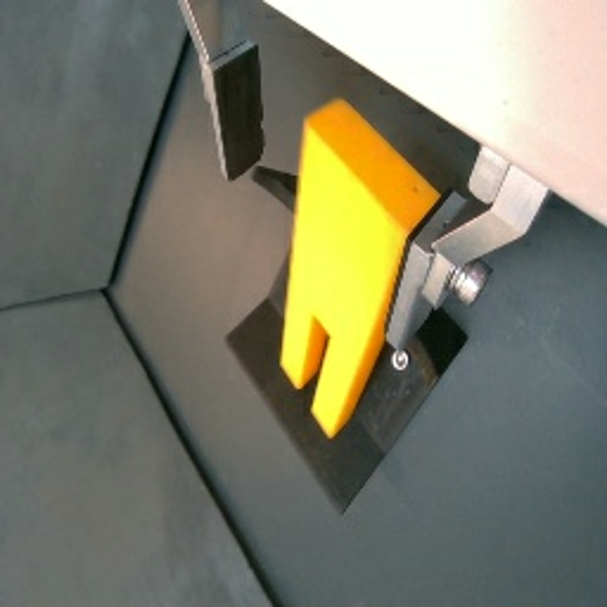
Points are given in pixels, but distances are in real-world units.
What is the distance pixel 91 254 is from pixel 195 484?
20.9 cm

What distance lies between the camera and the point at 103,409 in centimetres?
36.2

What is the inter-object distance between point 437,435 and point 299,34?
0.22 m

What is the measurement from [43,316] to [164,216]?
17.7cm

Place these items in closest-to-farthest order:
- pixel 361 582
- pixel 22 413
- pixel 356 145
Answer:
pixel 356 145 → pixel 361 582 → pixel 22 413

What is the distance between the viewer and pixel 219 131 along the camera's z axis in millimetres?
146

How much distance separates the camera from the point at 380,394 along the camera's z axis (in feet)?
0.78

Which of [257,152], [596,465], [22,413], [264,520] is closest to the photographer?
[257,152]

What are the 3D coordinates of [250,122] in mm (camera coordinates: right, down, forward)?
(-19, -56, 151)

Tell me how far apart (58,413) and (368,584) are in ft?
1.02

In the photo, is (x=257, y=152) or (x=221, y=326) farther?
(x=221, y=326)

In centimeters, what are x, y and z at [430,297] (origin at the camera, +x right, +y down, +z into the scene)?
(4.2, -0.1, 11.6)

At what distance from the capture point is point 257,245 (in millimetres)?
292

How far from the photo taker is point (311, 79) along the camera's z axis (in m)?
0.26

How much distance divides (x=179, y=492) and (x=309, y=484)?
0.421ft

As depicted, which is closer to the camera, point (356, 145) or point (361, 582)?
point (356, 145)

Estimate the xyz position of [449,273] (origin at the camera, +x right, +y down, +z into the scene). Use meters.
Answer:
(0.044, -0.006, 0.106)

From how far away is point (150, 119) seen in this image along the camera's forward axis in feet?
1.09

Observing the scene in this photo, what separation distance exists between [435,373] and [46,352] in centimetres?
39.8

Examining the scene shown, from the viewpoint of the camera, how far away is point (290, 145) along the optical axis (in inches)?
10.57

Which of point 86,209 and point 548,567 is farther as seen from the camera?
point 86,209

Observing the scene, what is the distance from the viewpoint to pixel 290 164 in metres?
0.27

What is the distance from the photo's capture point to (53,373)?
0.38m
